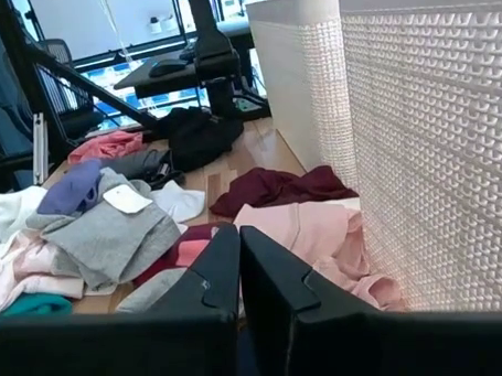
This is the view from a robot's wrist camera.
Taking the light grey garment at (114, 242) as the fixed target, in which direction, right or left, must the dark garment at (264, 188) travel within the frame? Answer: left
For the gripper to back away from the light grey garment at (114, 242), is the correct image-space direction up or down? Answer: up
